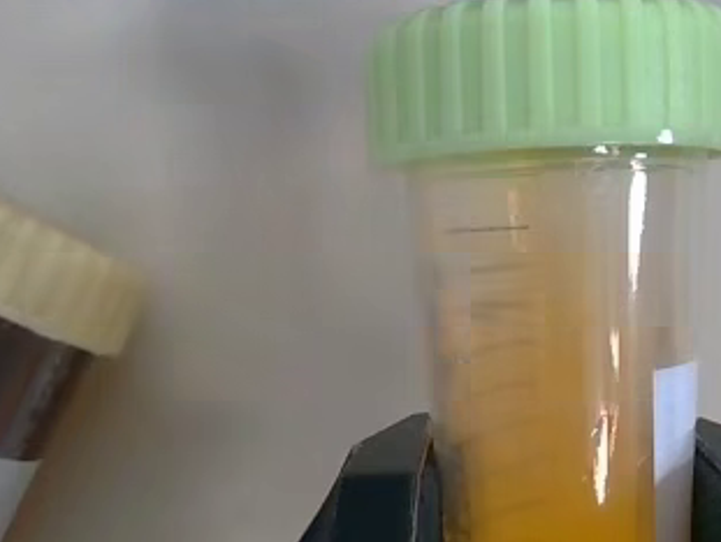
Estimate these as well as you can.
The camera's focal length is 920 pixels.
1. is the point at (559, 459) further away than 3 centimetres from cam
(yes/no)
Yes
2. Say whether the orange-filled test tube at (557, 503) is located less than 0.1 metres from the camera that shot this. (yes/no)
Yes
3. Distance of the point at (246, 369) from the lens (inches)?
5.4 inches
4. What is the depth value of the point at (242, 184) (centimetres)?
14.3 centimetres
